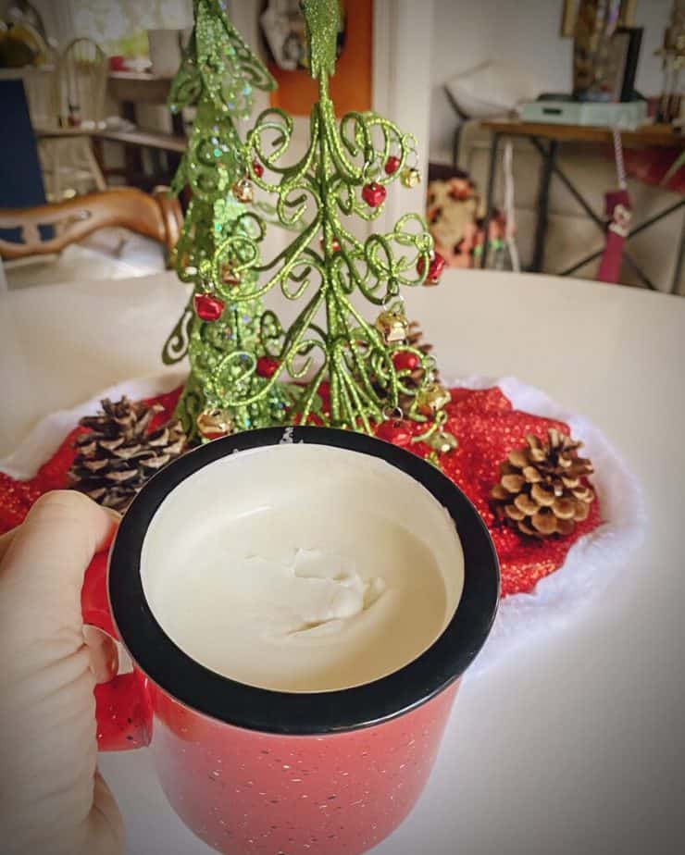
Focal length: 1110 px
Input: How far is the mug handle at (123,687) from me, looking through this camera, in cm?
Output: 29.0 cm
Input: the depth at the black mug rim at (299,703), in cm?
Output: 25.4 cm
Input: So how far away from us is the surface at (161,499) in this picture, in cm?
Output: 30.2 cm
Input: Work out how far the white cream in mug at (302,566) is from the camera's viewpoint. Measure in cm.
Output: 31.4 cm
